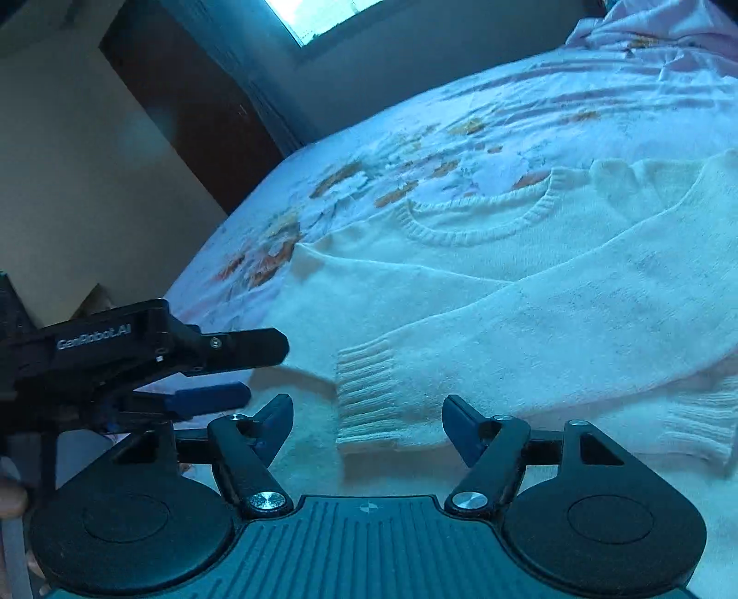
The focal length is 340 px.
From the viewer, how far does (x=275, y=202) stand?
76.2 centimetres

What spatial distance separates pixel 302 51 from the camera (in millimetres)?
1472

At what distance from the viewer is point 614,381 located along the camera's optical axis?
126 mm

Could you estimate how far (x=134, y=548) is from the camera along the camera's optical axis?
36 mm

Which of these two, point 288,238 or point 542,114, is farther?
point 288,238

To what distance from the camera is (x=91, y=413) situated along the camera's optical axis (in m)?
0.120

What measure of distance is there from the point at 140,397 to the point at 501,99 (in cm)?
65.8

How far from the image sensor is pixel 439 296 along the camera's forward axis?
9.02 inches

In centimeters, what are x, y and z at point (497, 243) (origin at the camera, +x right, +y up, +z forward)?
(9.8, 5.7, 24.4)

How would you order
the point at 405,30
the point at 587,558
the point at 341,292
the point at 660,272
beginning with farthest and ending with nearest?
the point at 405,30
the point at 341,292
the point at 660,272
the point at 587,558

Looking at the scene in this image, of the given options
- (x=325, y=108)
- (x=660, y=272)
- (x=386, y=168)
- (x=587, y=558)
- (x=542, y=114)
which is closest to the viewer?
(x=587, y=558)

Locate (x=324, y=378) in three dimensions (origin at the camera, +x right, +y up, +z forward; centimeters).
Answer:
(-2.9, -4.0, 22.9)

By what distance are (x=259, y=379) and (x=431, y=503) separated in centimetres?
24.5

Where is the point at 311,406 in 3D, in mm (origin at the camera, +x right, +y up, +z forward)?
(-37, -58, 221)

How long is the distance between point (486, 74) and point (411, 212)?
745mm

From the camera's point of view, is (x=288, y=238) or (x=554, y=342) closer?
(x=554, y=342)

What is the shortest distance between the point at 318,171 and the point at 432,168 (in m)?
0.459

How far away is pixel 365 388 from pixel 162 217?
2577mm

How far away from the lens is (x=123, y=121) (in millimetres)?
1798

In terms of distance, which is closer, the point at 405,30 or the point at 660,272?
the point at 660,272

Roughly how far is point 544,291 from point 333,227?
30.1 centimetres

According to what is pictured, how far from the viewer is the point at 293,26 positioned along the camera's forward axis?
1.447 m

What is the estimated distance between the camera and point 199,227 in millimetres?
2401
